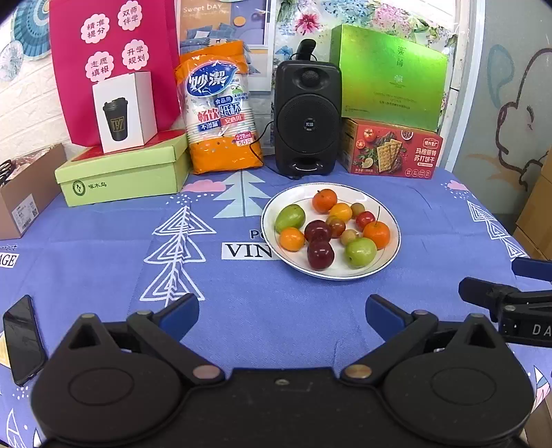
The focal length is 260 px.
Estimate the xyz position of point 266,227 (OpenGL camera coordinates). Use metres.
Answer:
(-0.022, 0.011, -0.348)

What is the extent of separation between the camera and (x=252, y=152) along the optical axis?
487 mm

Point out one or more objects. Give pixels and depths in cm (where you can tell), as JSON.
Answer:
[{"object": "white plate", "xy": [345, 272], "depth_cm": 31.7}, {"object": "phone", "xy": [22, 339]}, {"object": "black speaker", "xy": [306, 115], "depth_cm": 42.0}, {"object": "light green box", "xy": [124, 172], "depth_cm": 39.1}]

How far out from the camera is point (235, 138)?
0.462m

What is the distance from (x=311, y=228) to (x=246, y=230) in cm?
9.8

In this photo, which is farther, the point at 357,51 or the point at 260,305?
the point at 357,51

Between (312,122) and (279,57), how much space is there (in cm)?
18.1

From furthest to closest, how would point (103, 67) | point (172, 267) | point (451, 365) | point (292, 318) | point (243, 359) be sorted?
point (103, 67), point (172, 267), point (292, 318), point (243, 359), point (451, 365)

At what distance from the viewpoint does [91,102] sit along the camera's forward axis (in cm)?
36.7

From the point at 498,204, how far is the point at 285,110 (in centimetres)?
96.1

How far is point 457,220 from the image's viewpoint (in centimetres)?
41.5

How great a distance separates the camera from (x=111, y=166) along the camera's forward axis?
1.234ft

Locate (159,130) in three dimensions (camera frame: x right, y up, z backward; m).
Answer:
(-0.271, 0.234, -0.487)

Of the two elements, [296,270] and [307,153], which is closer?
[296,270]

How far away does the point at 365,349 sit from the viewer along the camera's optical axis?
234 millimetres

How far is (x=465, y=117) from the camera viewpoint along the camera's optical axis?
0.527 m

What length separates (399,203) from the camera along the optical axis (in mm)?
441

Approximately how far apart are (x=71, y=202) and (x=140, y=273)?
302mm
